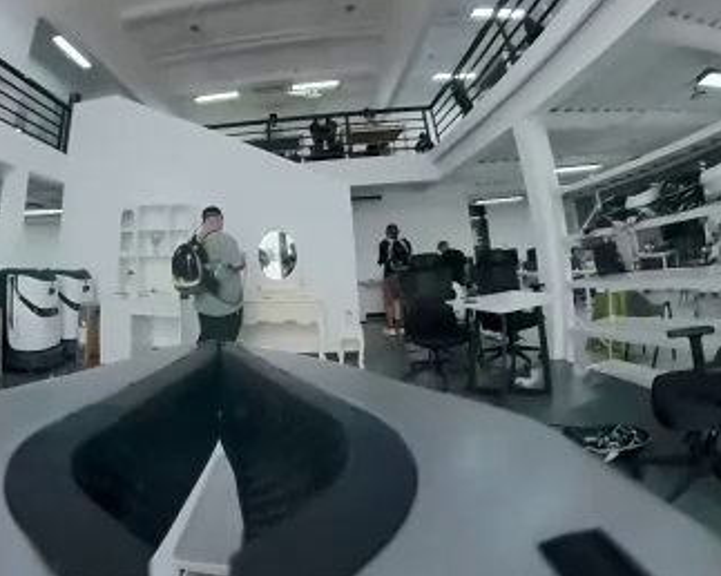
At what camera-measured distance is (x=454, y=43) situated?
6.268 meters

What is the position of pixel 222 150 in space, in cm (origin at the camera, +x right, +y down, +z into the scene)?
(-152.9, -154.7, 342.8)

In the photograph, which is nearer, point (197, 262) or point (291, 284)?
point (197, 262)

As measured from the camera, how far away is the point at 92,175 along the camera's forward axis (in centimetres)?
309.7

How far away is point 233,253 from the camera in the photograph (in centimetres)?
269.7

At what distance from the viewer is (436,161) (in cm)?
512.8

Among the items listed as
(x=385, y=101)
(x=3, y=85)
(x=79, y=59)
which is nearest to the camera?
(x=3, y=85)

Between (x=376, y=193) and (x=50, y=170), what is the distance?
16.433 ft

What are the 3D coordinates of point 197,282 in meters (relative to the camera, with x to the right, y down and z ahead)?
(-1.283, 0.004, 2.554)

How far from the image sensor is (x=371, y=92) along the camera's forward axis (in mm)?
7652

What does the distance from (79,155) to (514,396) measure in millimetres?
5231

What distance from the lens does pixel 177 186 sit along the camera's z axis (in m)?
3.346

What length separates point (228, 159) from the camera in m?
3.463

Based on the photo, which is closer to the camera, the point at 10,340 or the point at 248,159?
the point at 10,340

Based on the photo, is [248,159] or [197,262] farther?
[248,159]

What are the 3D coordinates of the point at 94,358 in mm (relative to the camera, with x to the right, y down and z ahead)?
(-2672, 940, 2943)

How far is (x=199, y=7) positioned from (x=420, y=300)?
5659 millimetres

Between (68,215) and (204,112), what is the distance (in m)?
5.146

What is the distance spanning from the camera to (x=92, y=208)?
313.5cm

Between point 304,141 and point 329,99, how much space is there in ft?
10.490

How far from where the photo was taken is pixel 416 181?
17.280 ft

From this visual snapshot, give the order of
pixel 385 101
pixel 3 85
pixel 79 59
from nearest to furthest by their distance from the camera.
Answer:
pixel 3 85
pixel 79 59
pixel 385 101

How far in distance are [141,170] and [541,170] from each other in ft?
14.157
